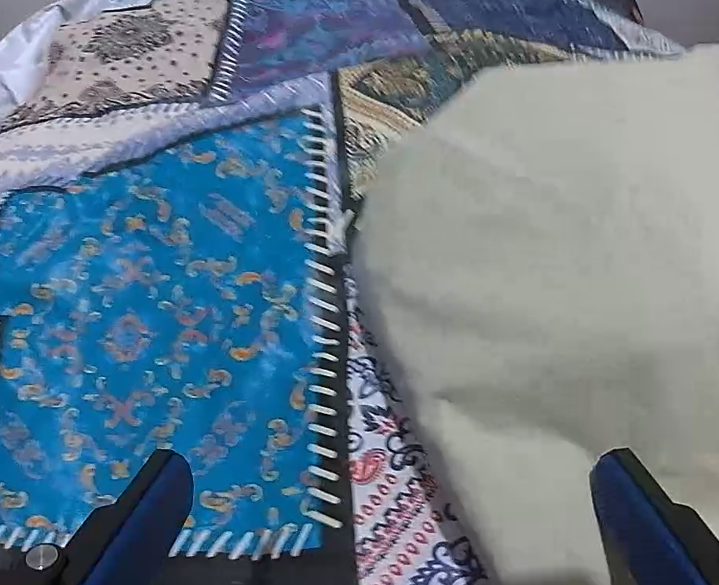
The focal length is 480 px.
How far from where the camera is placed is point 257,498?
0.20m

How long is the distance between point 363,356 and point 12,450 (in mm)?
209

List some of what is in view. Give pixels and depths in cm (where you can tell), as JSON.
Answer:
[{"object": "patchwork bedspread", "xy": [140, 323], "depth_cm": 26.5}, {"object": "large beige garment", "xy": [611, 284]}]

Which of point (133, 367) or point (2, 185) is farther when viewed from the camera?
point (2, 185)

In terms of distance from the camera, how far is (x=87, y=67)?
1.356ft

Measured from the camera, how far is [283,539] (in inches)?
6.95

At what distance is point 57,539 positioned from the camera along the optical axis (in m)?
0.19

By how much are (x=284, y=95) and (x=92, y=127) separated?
0.20 meters

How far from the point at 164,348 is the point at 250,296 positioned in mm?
59

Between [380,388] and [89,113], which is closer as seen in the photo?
[380,388]

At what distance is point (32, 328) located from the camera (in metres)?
0.25

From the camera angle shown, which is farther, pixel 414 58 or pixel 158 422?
pixel 414 58

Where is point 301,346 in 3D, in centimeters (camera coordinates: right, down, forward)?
(-2.9, 2.7, 23.8)

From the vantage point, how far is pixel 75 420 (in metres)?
0.24

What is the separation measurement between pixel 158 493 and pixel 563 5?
580 millimetres

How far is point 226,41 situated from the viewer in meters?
0.44

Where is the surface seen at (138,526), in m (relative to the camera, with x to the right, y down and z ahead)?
(-0.044, 0.045, 0.079)

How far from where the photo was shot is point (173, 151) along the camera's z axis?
300mm
